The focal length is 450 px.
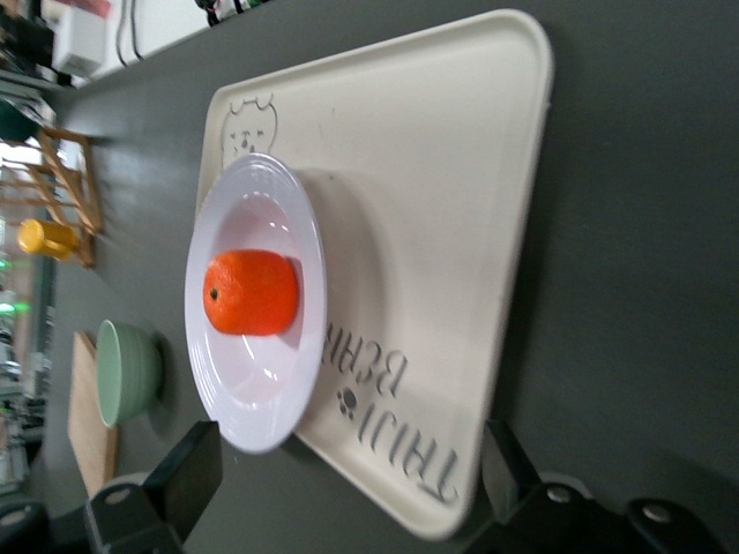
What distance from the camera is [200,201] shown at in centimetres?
49.6

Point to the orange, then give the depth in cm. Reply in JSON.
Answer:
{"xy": [252, 292], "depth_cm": 30.4}

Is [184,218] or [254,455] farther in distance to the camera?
[184,218]

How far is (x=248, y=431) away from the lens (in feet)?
1.065

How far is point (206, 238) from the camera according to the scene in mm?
398

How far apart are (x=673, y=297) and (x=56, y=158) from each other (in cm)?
112.8

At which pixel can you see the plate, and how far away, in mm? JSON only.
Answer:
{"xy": [260, 387], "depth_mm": 345}

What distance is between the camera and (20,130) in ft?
3.063

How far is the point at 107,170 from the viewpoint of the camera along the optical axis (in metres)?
0.857

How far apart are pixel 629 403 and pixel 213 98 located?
1.476 ft

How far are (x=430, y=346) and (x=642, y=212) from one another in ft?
0.394

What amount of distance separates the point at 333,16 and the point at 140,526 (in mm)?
341

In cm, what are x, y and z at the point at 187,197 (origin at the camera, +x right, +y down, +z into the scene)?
(-22.3, -9.7, 53.5)

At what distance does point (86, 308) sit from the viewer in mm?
959

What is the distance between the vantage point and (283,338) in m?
0.345

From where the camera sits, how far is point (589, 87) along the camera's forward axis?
0.190 meters

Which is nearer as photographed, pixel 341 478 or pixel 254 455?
pixel 341 478

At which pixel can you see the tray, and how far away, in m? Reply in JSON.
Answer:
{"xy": [439, 208], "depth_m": 0.244}

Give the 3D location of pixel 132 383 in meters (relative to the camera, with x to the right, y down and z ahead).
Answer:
(-0.293, 0.128, 0.540)

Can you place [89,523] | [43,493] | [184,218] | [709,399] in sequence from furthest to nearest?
1. [43,493]
2. [184,218]
3. [709,399]
4. [89,523]
